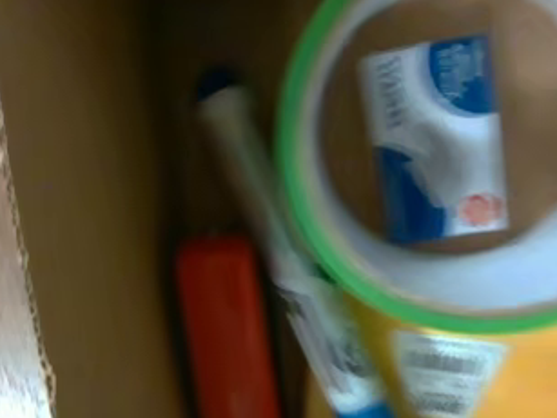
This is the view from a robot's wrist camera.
<question>Looking at this photo, what's the depth of the green tape roll at (554, 300) (centimeters)? Round it. Reply in plain English.</question>
<answer>Seen from the camera, the green tape roll at (554, 300) lies at a depth of 13 cm.</answer>
<question>the depth at the surface at (78, 397) (centimeters)? Round it. Reply in plain English.</question>
<answer>The z-distance from the camera to the surface at (78, 397) is 10 cm.</answer>
<question>At what distance from the camera does the surface at (380, 24) appear (centimeters)? Round it. Reply in plain English.</question>
<answer>The camera is separated from the surface at (380, 24) by 16 cm.</answer>
<question>Give me the range from the camera to the surface at (48, 311). I need it in centimeters. Round it. Reply in plain English.</question>
<answer>Along the camera's viewing axis, the surface at (48, 311) is 9 cm out.</answer>
<question>Depth reading at the surface at (501, 224) (centimeters)? Round it. Reply in plain English.</question>
<answer>The surface at (501, 224) lies at roughly 17 cm from the camera.</answer>
<question>Taking the surface at (135, 195) as the reference, how far behind it is the surface at (498, 149) in depth (centimeters)? Round it. Reply in plain English.</question>
<answer>From the viewpoint, the surface at (498, 149) is farther than the surface at (135, 195) by approximately 2 cm.</answer>
<question>What is the distance between the camera and the surface at (77, 108) (centimeters)? Round it. Reply in plain English.</question>
<answer>From the lens, the surface at (77, 108) is about 11 cm away.</answer>
